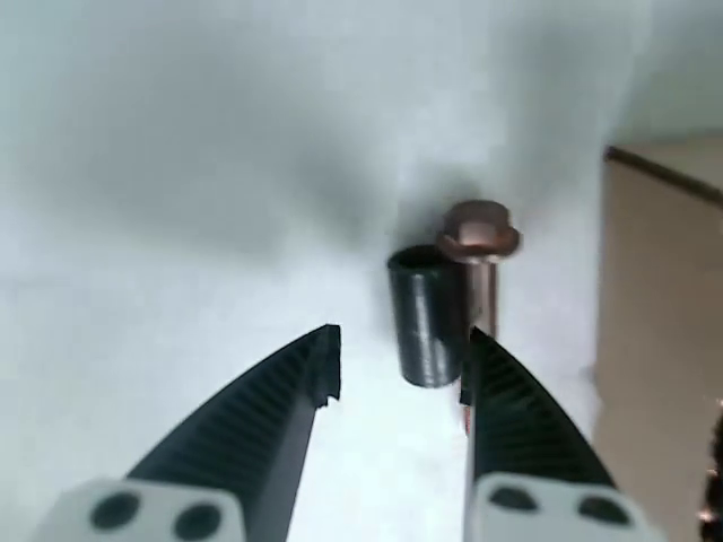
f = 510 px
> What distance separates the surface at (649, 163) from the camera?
The camera is 4.7 in from the surface at (649, 163).
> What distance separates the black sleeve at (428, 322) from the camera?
The camera is 5.3 in from the black sleeve at (428, 322).
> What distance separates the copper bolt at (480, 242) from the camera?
The camera is 5.0 in from the copper bolt at (480, 242).
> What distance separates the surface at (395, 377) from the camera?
The camera is 6.2 in from the surface at (395, 377).
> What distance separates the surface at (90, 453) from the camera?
The camera is 6.7 in from the surface at (90, 453).
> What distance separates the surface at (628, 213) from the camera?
The camera is 5.0 in from the surface at (628, 213).
